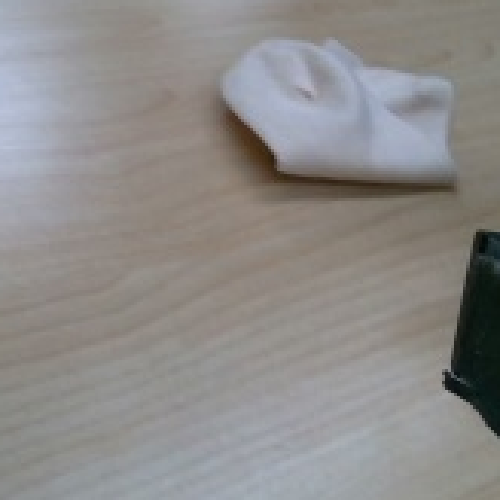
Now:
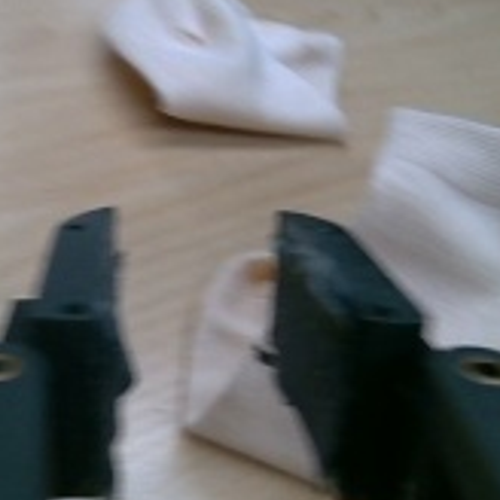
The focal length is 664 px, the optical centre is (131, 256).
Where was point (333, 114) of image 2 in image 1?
[445, 159]
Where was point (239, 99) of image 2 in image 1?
[350, 153]
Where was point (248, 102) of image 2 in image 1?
[359, 154]
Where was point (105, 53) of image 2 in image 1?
[224, 112]
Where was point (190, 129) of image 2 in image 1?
[304, 183]
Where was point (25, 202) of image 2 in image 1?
[157, 258]
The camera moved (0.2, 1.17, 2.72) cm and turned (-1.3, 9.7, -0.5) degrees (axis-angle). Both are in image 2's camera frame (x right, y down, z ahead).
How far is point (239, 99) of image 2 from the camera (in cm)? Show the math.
Same point in image 1: (350, 153)
Lens distortion: small
Without the rotation = (350, 153) rotated by (1.3, -9.7, 0.5) degrees = (232, 143)
Disparity in y = 143 − 99 = 44 px
Pixels from centre = 143 − 256 = -113 px
Depth = (focal length × move down − pixels from centre × move ahead) / disparity = (664 × 1.17 − (-113) × 2.72) / 44 = (776.88 − (-307.36)) / 44 = 1084.24 / 44 = 24.6 cm
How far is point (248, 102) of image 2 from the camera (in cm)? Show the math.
Same point in image 1: (359, 154)
Lens distortion: small
Without the rotation = (359, 154) rotated by (1.3, -9.7, 0.5) degrees = (241, 145)
Disparity in y = 145 − 102 = 43 px
Pixels from centre = 145 − 256 = -111 px
Depth = (focal length × move down − pixels from centre × move ahead) / disparity = (664 × 1.17 − (-111) × 2.72) / 43 = (776.88 − (-301.92)) / 43 = 1078.8 / 43 = 25.1 cm
